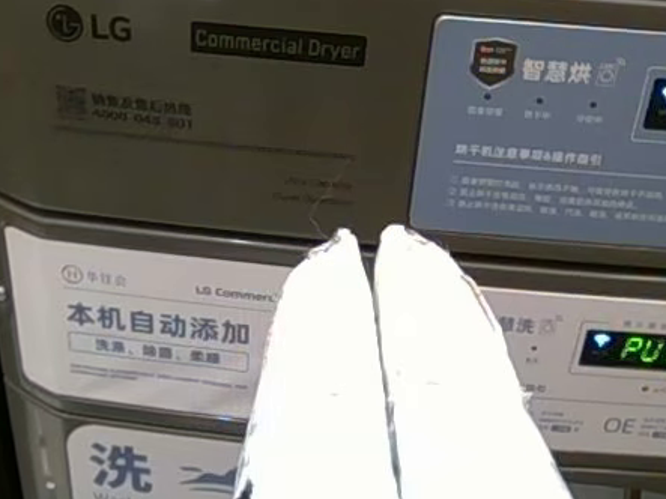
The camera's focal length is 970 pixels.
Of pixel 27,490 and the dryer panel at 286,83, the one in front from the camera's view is the dryer panel at 286,83.
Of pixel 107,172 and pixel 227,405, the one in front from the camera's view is pixel 107,172.
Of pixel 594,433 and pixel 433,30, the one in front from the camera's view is pixel 433,30.
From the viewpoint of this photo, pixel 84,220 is forty-eight centimetres away.
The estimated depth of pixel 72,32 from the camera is forty-three centimetres.
